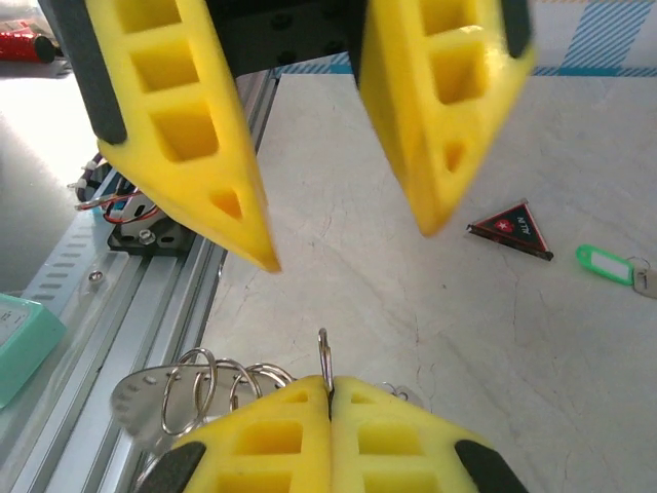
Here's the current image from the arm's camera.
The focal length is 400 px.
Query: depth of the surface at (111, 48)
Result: 72 mm, roughly.
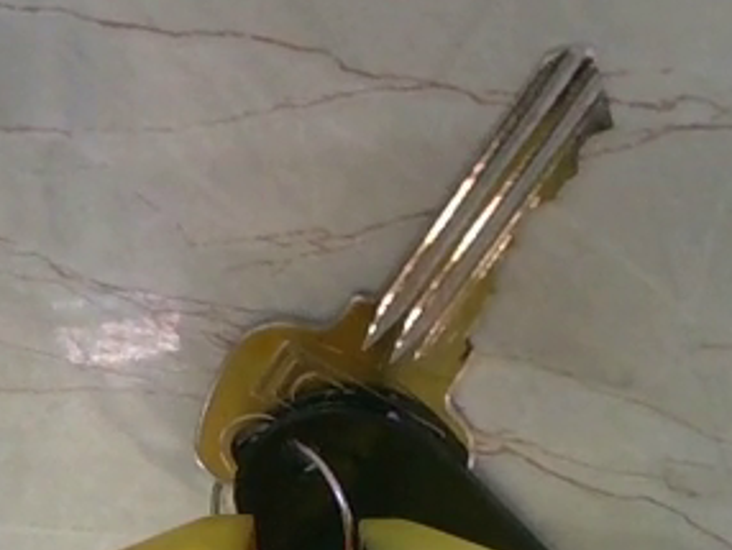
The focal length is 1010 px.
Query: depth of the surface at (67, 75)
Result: 85 mm, roughly.
